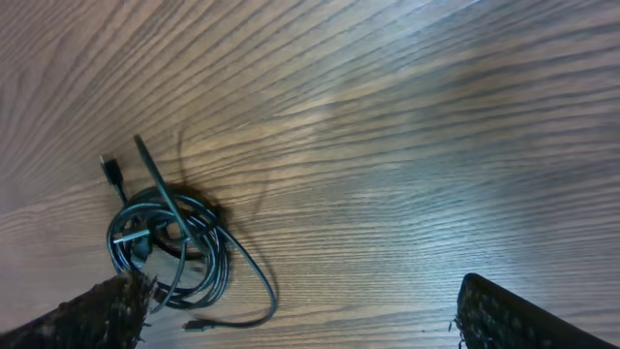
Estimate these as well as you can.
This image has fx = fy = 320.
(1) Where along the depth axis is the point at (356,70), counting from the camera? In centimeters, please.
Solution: 18.1 cm
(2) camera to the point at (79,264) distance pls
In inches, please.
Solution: 16.2 in
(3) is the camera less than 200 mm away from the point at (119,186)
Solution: no
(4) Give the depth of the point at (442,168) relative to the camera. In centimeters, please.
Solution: 18.4 cm
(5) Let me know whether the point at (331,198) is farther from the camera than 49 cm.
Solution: no
